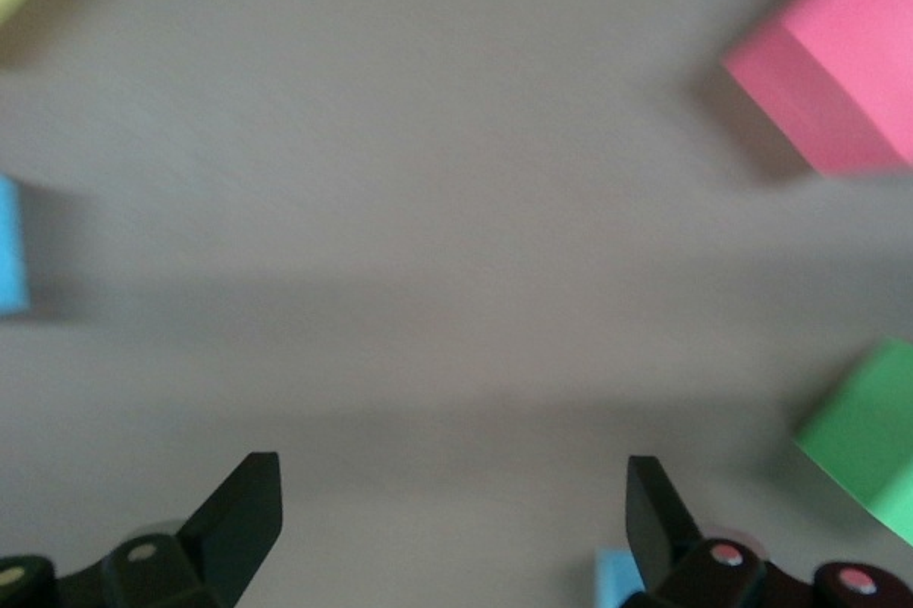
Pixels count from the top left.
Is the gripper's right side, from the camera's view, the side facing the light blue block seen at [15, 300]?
No.
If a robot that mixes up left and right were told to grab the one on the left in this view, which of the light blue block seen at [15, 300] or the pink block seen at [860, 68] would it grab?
The pink block.
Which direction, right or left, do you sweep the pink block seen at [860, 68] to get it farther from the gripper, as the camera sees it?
Right.
